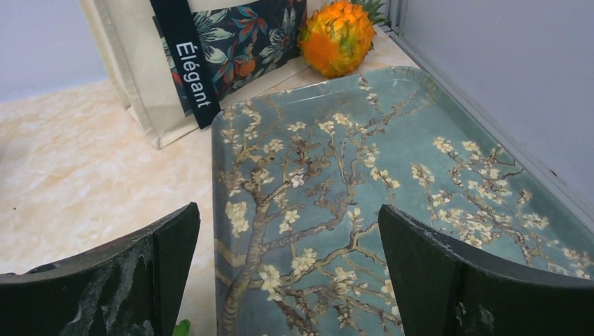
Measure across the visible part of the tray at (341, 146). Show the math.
Real size ≈ 32.4 cm
Edge pixels: (213, 205), (554, 197)
Apparent size = √((554 - 213)² + (205 - 197)²) = 341 px
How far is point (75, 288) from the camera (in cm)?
6.5
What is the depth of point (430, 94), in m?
0.409
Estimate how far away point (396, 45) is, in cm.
52.1
